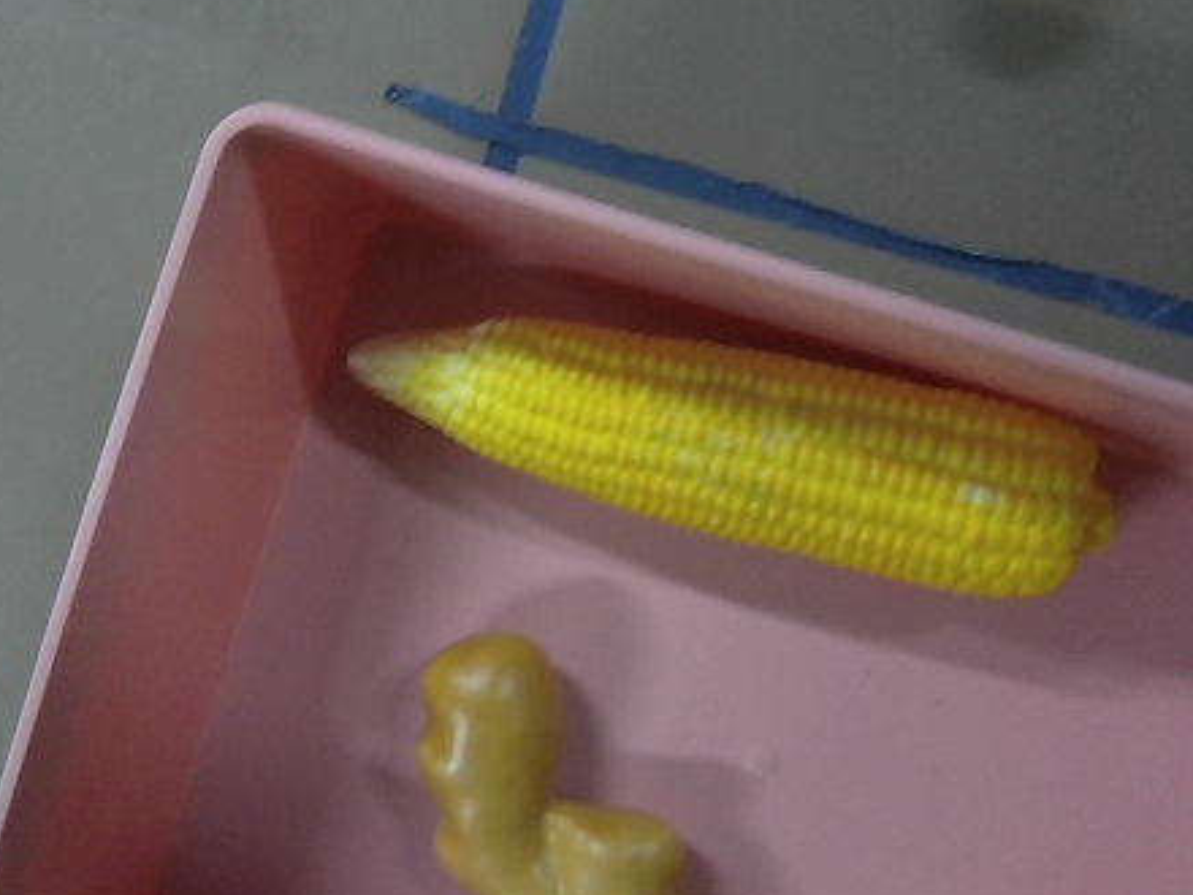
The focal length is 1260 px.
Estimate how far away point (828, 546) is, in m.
0.30
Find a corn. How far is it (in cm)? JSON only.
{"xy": [947, 489], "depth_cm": 29.0}
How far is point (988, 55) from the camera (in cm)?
33.4
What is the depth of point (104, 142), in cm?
37.5
